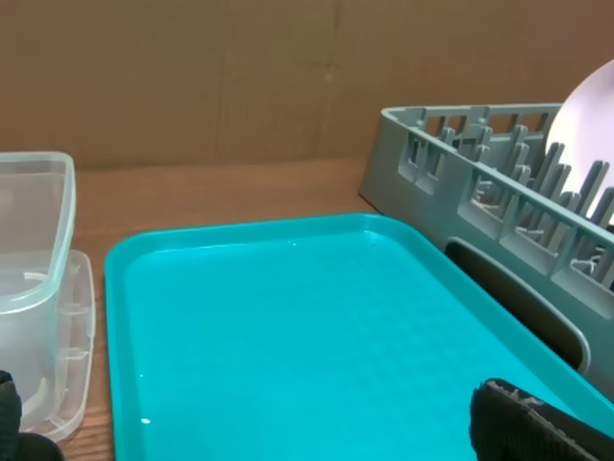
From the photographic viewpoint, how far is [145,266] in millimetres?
401

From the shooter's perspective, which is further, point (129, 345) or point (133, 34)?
point (133, 34)

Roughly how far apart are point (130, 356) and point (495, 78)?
25.56 inches

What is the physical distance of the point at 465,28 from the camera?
0.667 meters

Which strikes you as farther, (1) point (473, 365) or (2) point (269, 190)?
(2) point (269, 190)

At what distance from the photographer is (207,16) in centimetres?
53.0

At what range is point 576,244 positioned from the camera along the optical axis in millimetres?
366

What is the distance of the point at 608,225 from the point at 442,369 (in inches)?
11.10

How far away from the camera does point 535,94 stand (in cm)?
77.0

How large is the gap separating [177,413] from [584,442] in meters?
0.253

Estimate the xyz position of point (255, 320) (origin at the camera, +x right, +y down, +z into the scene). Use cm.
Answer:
(-4.0, 7.0, 36.6)

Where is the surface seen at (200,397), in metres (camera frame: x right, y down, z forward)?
(-0.068, 0.106, 0.295)

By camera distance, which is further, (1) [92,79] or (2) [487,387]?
(1) [92,79]

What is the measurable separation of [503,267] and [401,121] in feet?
0.741

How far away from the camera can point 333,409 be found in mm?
304

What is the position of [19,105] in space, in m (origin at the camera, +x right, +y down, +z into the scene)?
(-0.325, -0.142, 0.499)

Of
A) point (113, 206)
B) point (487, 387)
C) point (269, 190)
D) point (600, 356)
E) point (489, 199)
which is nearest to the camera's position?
point (487, 387)

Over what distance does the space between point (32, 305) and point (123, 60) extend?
40.0cm

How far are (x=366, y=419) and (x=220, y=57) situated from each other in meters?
0.437

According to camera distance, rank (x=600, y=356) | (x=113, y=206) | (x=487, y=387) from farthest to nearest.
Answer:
(x=113, y=206) → (x=600, y=356) → (x=487, y=387)

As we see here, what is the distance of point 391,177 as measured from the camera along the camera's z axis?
0.538 m

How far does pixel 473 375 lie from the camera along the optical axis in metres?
0.347

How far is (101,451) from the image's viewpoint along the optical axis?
0.253 meters
